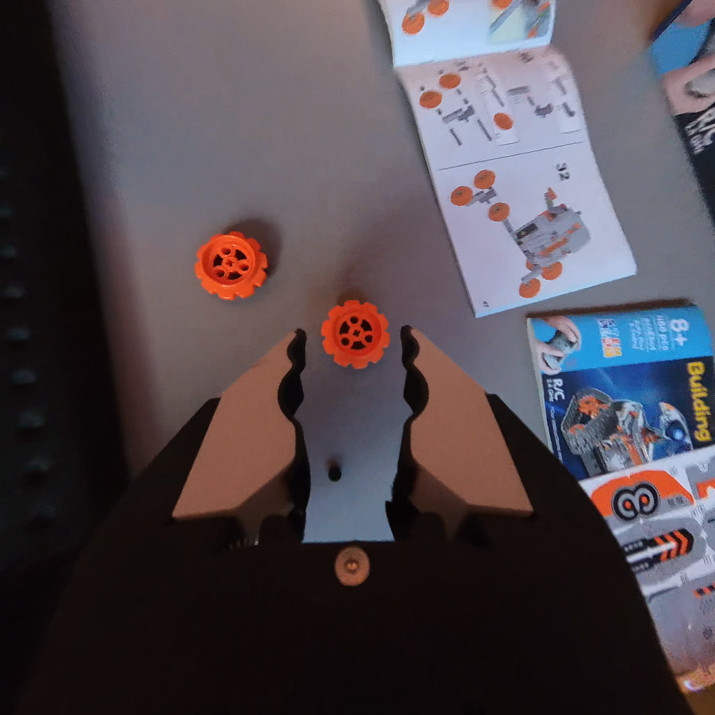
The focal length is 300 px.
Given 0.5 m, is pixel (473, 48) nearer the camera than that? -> Yep.
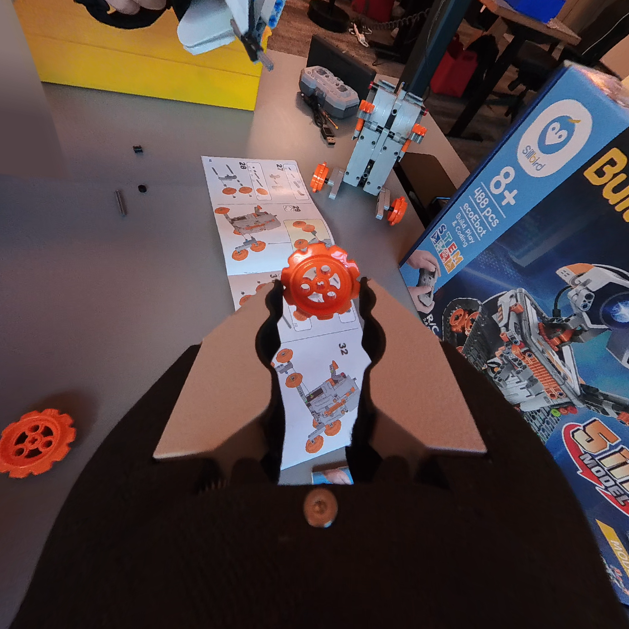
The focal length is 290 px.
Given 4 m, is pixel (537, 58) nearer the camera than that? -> Yep.
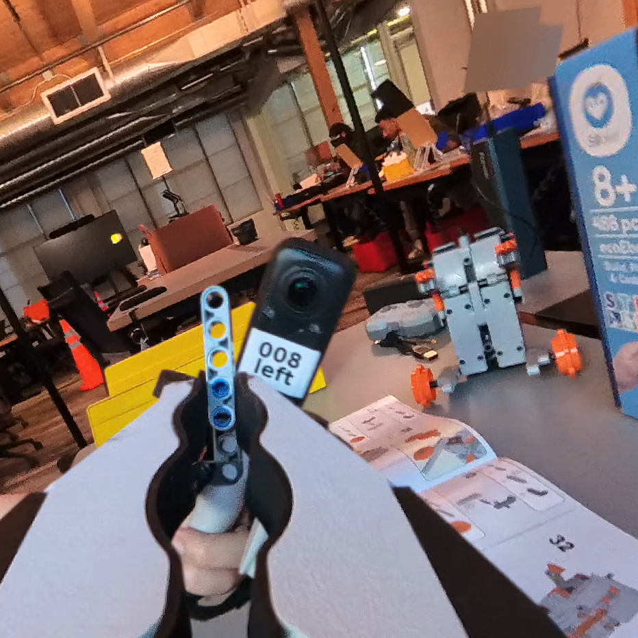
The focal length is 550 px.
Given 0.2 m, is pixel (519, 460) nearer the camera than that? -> Nope.
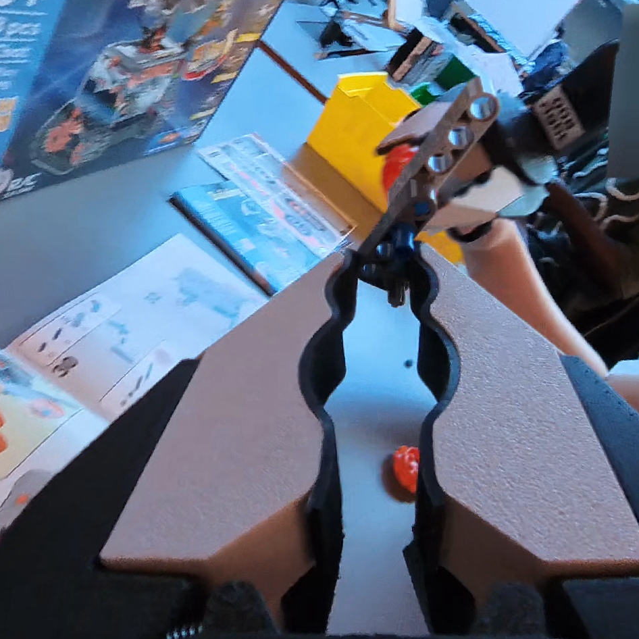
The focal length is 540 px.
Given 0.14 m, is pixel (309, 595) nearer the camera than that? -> Nope.
